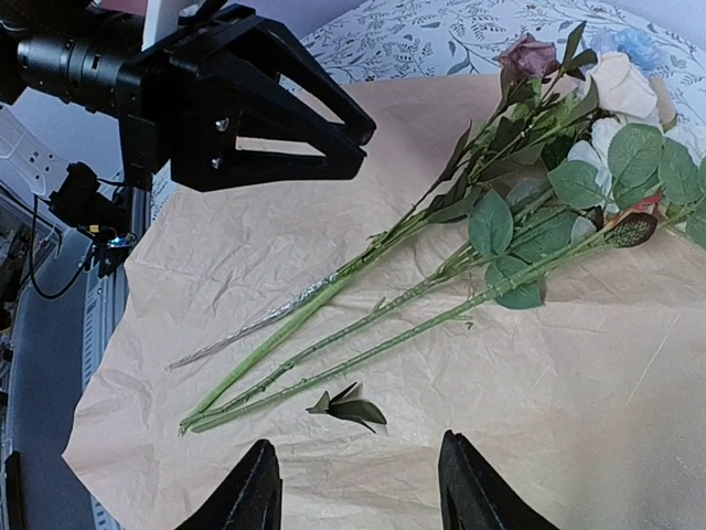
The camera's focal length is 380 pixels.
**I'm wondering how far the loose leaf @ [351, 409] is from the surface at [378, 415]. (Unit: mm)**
20 mm.

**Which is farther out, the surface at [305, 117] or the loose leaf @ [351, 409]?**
The loose leaf @ [351, 409].

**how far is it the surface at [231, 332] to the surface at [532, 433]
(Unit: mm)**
256 mm.

